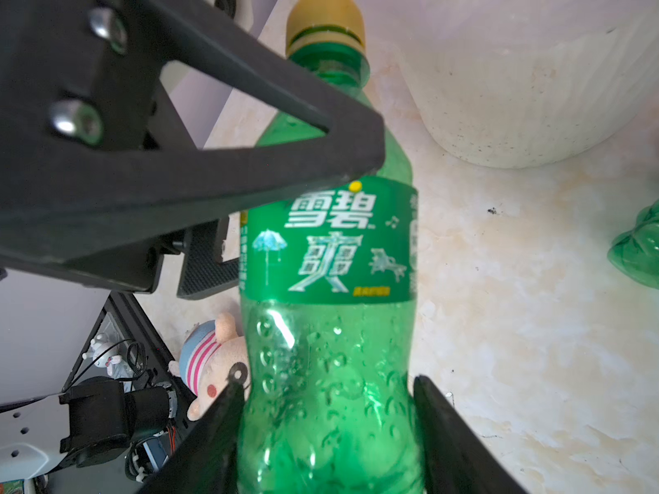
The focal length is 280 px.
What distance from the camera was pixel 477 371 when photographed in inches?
10.72

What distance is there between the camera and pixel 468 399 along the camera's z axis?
27.2cm

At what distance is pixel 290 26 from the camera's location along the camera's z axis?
9.4cm

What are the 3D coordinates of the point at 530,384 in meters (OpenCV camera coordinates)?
(0.178, 0.114, 0.252)

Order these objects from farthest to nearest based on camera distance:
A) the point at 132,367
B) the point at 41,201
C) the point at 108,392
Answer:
1. the point at 132,367
2. the point at 108,392
3. the point at 41,201

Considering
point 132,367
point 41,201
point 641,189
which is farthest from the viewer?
point 132,367

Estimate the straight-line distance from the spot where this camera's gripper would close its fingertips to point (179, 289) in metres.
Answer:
0.077

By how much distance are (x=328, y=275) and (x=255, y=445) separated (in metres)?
0.044

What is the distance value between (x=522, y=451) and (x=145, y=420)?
43.9 centimetres

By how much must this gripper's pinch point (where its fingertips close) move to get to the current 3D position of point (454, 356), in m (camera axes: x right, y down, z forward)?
(0.127, 0.056, 0.188)

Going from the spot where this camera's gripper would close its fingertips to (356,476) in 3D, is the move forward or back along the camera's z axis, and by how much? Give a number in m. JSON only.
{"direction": "back", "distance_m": 0.030}

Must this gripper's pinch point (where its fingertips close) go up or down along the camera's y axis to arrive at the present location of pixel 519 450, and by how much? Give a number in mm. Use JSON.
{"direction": "down", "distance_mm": 118}

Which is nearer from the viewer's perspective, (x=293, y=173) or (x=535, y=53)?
(x=293, y=173)

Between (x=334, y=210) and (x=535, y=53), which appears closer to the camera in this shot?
(x=334, y=210)

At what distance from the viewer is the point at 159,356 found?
0.493 meters

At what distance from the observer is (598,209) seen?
251mm

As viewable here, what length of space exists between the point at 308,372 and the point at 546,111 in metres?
0.237

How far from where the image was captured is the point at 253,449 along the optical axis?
71 mm

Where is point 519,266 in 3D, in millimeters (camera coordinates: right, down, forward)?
(186, 17, 271)

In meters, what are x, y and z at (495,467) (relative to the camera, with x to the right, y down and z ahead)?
(0.032, 0.040, 0.056)

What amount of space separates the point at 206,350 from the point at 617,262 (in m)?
0.418

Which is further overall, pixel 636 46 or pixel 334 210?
pixel 636 46

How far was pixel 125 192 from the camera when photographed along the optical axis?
0.050 metres

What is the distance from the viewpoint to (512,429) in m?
0.252

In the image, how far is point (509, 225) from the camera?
0.282 meters

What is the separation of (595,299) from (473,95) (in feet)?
0.645

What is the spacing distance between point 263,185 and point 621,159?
1.126ft
